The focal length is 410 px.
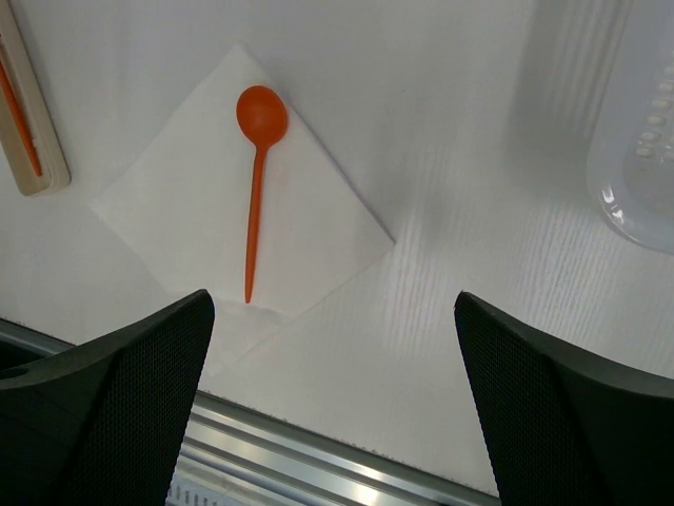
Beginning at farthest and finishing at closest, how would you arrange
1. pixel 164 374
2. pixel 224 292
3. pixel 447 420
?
1. pixel 224 292
2. pixel 447 420
3. pixel 164 374

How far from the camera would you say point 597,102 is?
0.844 feet

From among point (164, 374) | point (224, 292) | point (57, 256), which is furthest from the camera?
point (57, 256)

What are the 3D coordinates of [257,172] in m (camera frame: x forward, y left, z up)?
(0.327, 0.064, 0.063)

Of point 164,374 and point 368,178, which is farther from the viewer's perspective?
point 368,178

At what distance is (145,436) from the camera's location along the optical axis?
9.9 cm

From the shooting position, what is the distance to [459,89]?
0.279m

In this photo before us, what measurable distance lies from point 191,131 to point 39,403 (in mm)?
316

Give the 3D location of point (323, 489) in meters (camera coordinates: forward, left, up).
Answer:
(0.375, 0.014, -0.217)

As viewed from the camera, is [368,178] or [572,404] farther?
[368,178]

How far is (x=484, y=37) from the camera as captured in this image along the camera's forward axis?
0.881 feet

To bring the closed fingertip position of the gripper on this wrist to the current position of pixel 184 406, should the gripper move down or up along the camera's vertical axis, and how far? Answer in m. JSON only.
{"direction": "down", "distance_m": 0.028}

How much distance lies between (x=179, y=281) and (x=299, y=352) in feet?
0.422

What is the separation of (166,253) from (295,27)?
220mm

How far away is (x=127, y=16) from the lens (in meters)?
0.342

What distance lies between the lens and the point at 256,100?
0.990 ft

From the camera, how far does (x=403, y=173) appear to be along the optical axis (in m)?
0.300

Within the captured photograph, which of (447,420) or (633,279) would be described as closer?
(633,279)

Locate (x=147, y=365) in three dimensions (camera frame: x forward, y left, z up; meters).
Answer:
(0.099, 0.046, -0.027)

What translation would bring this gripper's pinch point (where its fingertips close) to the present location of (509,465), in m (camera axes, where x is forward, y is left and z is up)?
(-0.046, -0.046, -0.036)

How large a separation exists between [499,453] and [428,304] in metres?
0.206

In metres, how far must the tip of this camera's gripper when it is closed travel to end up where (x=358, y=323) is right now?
0.189

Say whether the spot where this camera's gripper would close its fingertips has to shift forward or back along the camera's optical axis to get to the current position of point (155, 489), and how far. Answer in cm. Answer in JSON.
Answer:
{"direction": "back", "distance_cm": 4.5}

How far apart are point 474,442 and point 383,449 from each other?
0.076 meters

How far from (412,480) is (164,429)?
301mm

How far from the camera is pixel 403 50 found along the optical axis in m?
0.284

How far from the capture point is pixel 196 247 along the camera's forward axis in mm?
364
